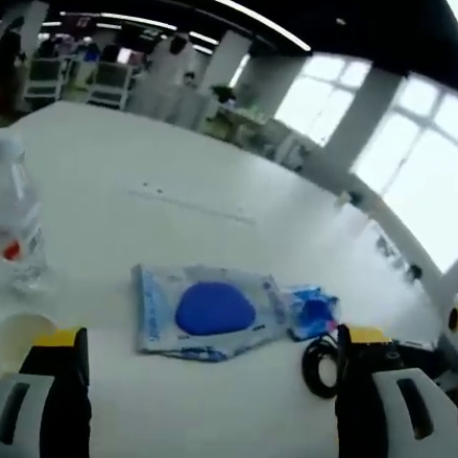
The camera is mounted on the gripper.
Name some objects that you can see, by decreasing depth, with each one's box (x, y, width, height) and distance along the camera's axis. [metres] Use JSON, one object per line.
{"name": "office chair", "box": [87, 62, 45, 49], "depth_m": 1.816}
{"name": "small blue plastic packet", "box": [283, 286, 56, 55], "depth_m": 0.348}
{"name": "black cable coil", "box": [302, 334, 37, 66], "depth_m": 0.303}
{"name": "wet wipes pack", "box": [134, 265, 154, 97], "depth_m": 0.262}

